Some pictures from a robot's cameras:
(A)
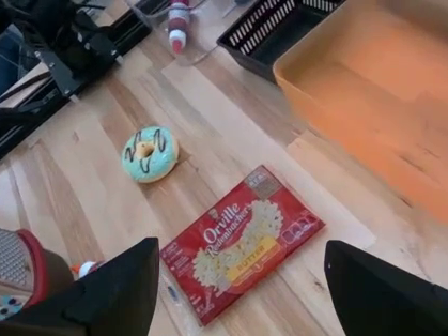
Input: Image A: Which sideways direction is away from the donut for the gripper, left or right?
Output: Right
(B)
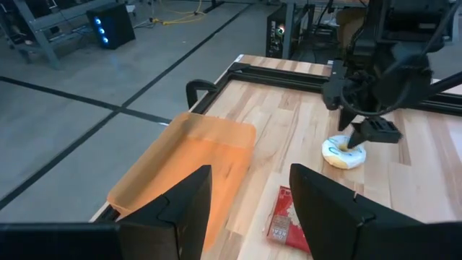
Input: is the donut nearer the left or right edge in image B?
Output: Right
